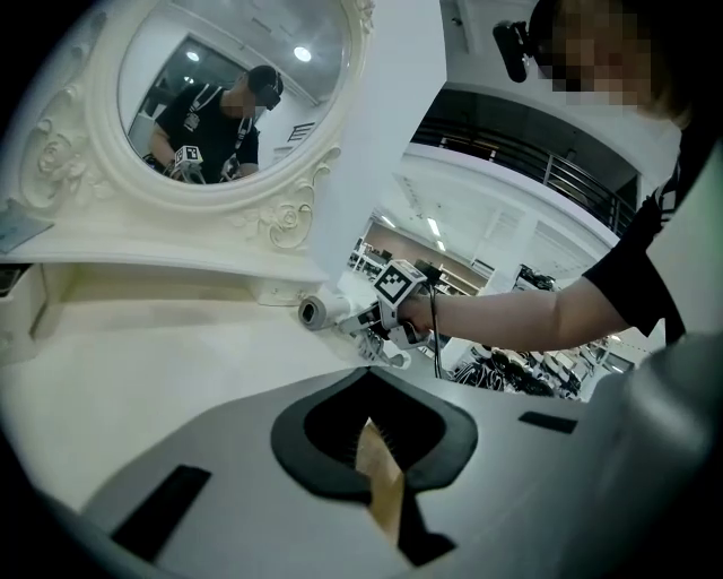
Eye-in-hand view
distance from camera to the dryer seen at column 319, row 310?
~350 mm.
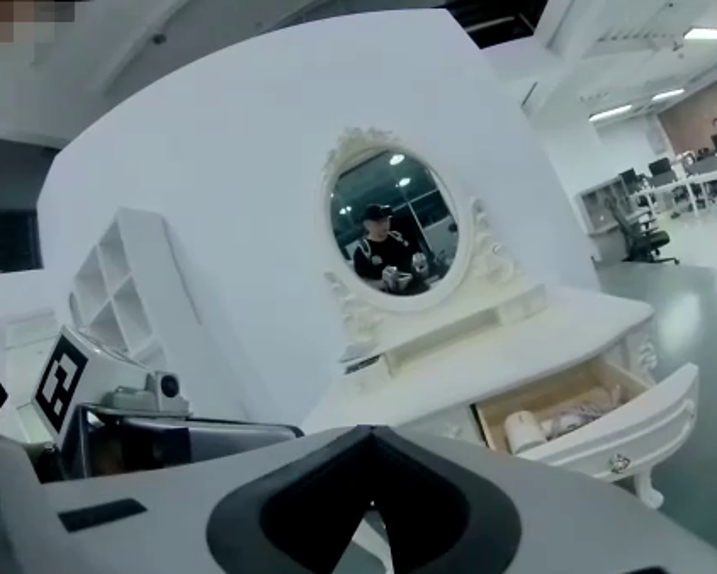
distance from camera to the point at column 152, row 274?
~1029 mm.
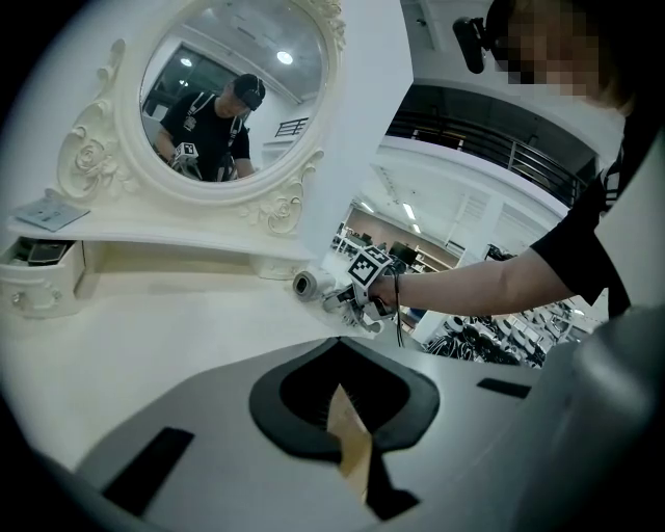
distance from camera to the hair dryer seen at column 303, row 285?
~425 mm.
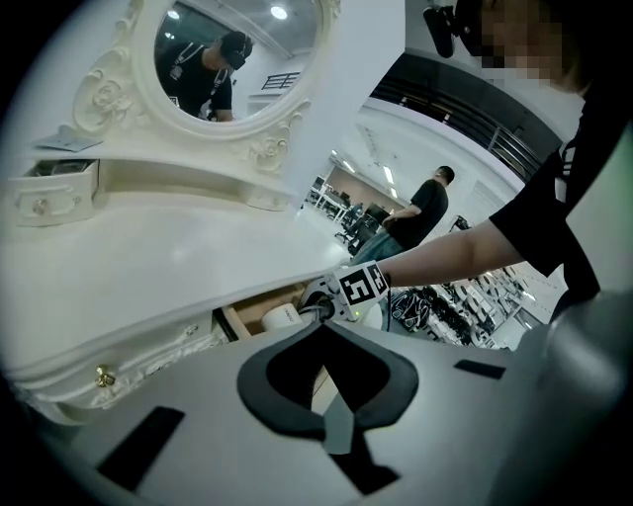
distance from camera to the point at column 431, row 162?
~2298 mm.
